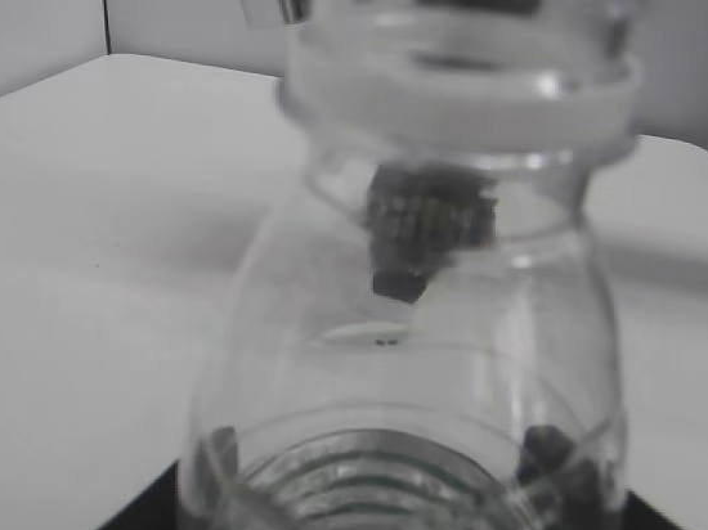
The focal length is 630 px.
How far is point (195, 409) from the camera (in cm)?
23.7
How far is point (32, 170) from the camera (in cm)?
38.9
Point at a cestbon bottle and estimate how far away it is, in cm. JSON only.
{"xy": [406, 387], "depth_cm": 25.6}
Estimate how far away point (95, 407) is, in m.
0.232
